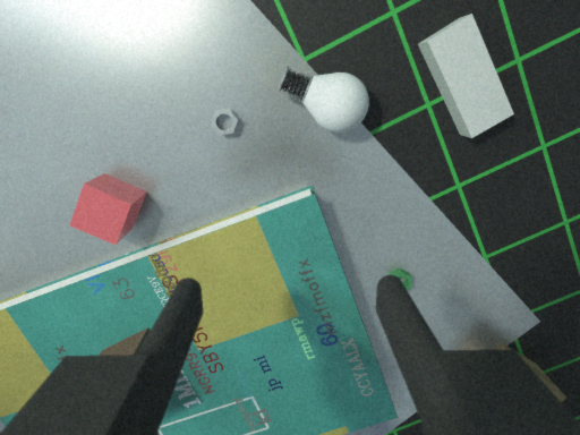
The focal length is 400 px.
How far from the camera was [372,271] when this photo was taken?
254 millimetres

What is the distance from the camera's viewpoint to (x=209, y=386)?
254 mm

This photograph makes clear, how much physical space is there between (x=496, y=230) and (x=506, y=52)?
102 millimetres

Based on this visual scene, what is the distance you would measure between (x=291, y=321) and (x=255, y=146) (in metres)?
0.104

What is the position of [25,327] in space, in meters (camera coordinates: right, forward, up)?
(-0.156, 0.238, -0.065)

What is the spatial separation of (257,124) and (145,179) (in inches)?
2.85

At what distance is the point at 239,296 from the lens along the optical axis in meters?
0.234

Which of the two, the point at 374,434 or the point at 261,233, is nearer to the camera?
the point at 261,233

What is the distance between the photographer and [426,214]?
0.795ft

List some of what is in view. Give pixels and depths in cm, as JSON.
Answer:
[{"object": "block", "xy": [466, 77], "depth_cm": 20.4}, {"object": "cube", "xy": [108, 207], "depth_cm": 21.1}, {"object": "nut", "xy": [218, 127], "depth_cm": 21.7}, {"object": "bulb", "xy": [330, 97], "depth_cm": 19.3}, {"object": "book", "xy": [248, 337], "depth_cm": 24.3}]

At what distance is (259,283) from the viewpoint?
232mm

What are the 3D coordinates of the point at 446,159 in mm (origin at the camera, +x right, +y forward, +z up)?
(90, 232, 34)

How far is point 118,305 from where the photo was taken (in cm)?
23.4

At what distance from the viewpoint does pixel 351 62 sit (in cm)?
21.5

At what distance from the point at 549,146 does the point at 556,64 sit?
45 millimetres

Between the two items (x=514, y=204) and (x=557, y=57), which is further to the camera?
(x=514, y=204)

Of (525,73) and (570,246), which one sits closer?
(525,73)

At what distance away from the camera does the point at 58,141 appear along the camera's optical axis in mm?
224
